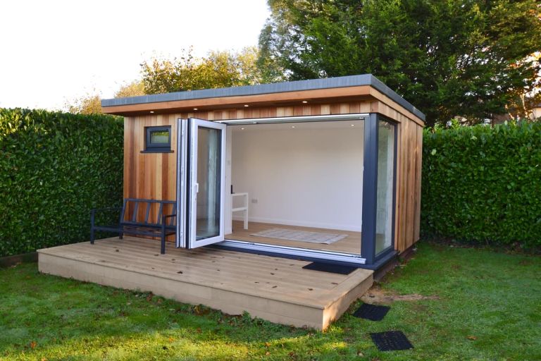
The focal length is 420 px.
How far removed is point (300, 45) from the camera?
16.0 meters

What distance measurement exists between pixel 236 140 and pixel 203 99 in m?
4.45

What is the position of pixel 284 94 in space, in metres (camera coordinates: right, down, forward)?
(0.16, -1.00, 4.82)

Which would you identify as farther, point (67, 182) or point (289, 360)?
point (67, 182)

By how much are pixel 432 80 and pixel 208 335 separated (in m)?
10.7

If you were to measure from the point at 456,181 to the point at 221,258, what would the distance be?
4428mm

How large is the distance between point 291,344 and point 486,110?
11.0 meters

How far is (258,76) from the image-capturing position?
70.0ft

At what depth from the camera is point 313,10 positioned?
579 inches

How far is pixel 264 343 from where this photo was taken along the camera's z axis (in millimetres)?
3295

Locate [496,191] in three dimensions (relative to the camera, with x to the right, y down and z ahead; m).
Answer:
(3.70, 0.18, 6.84)

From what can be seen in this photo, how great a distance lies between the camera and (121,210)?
6.66 meters

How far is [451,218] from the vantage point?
735 centimetres

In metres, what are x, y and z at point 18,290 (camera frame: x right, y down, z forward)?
(-2.81, 1.23, 4.67)

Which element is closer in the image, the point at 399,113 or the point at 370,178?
the point at 370,178

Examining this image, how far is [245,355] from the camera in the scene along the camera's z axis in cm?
312

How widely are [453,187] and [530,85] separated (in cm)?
723

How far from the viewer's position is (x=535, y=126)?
6.58m

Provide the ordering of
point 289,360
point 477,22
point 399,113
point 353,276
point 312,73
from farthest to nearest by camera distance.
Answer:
point 312,73, point 477,22, point 399,113, point 353,276, point 289,360

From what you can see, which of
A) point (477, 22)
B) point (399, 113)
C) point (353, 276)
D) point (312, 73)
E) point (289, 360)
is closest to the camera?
point (289, 360)

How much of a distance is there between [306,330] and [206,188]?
257 cm

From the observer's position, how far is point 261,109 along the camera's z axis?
17.5 feet

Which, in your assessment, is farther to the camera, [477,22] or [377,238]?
[477,22]
